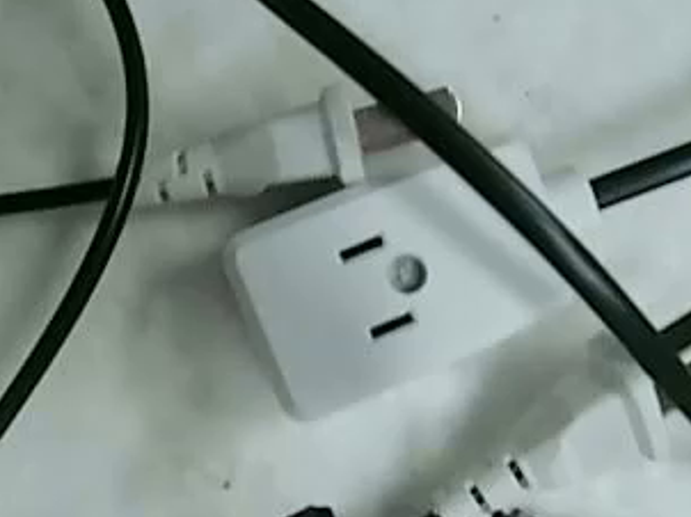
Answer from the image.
Q: open gripper how much for the outlet located at (378, 284)? Roughly is fine.
A: 28 millimeters
Q: I'd like the distance from the camera to the outlet located at (378, 284). Roughly is fine.
A: 147 millimeters
Q: Give me a length estimate for the outlet located at (378, 284). Roughly is fine.
A: 40 millimeters
